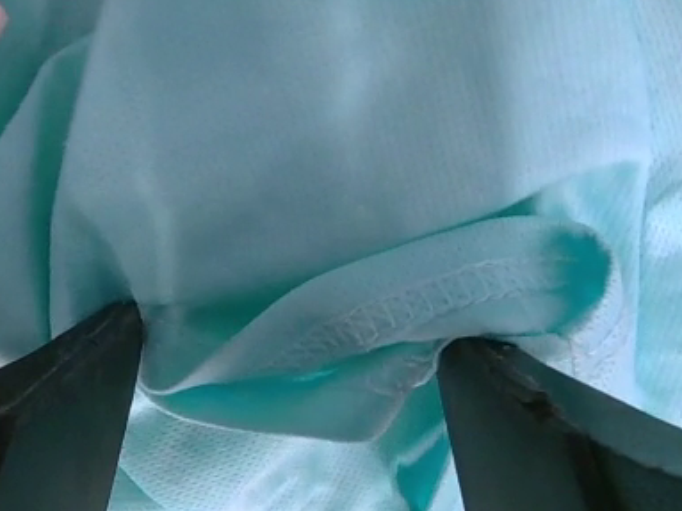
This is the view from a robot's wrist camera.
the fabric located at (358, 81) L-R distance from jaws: Right by 13 mm
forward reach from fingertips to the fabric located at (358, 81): 12 mm
